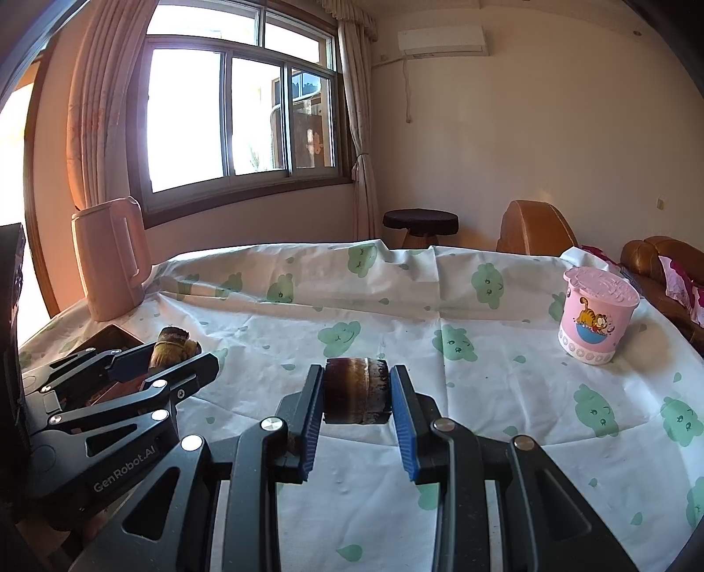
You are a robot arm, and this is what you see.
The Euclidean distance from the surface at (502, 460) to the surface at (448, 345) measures twenty-one centimetres.
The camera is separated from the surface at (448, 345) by twenty-seven centimetres.
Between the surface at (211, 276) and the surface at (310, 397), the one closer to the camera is the surface at (310, 397).
